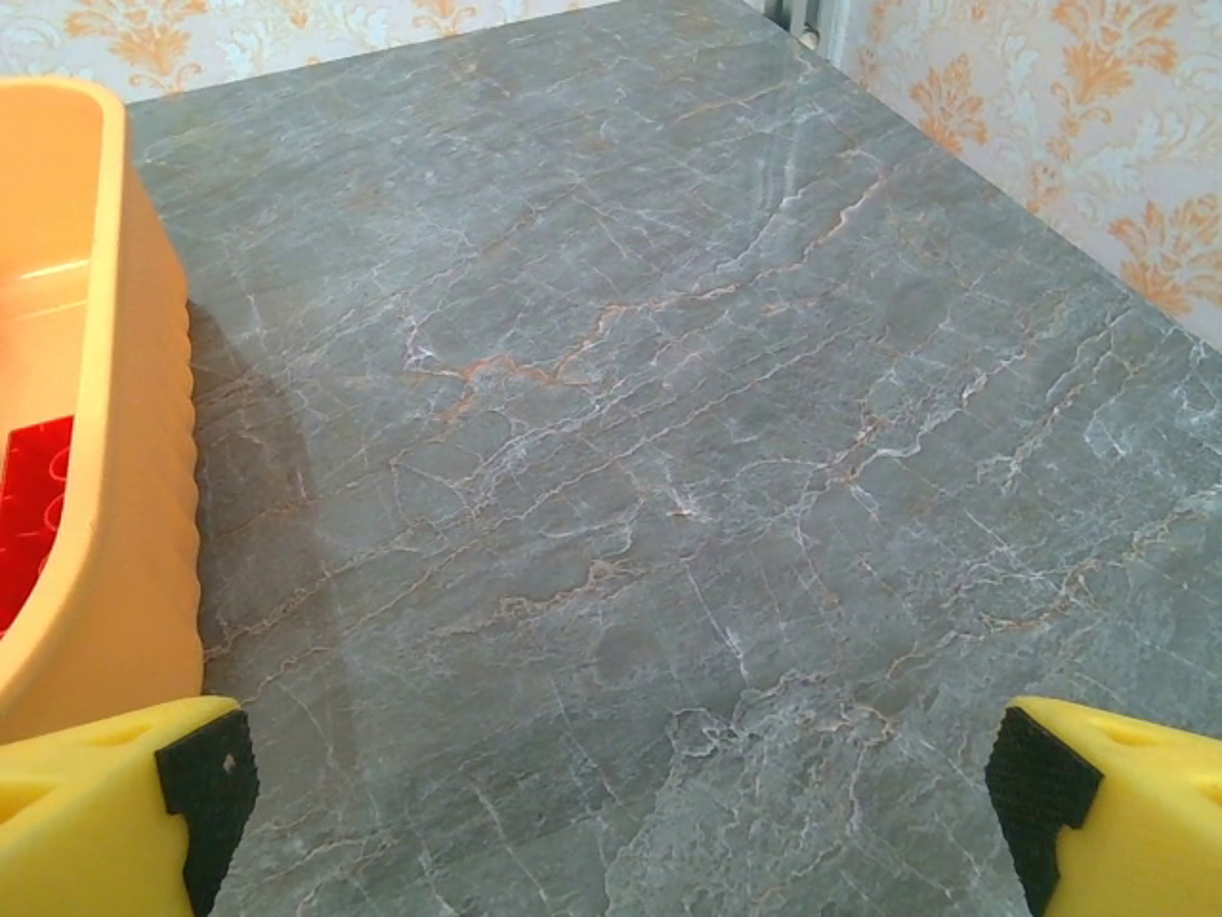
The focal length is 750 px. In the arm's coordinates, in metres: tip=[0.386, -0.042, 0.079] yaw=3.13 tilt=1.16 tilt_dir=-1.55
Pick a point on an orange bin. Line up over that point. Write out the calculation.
Orange bin: at (100, 644)
Where the gripper would land: (648, 856)
Offset right in the image ≈ -0.086 m
Offset up in the image ≈ 0.021 m
Image right, in the arm's axes = (cos(yaw), sin(yaw)) = (cos(3.13), sin(3.13)) = (-1.000, 0.012)
Image up, in the arm's axes = (-sin(yaw), cos(yaw)) = (-0.012, -1.000)
Move = offset right × image right + offset up × image up = -0.086 × (-1.000, 0.012) + 0.021 × (-0.012, -1.000) = (0.086, -0.022) m
New position = tip + move = (0.386, -0.042) + (0.086, -0.022) = (0.472, -0.064) m
Distance to move = √(0.086² + (-0.022)²) = 0.089 m
Lined up before moving (within 0.02 m)? 0.089 ≥ 0.02, so no
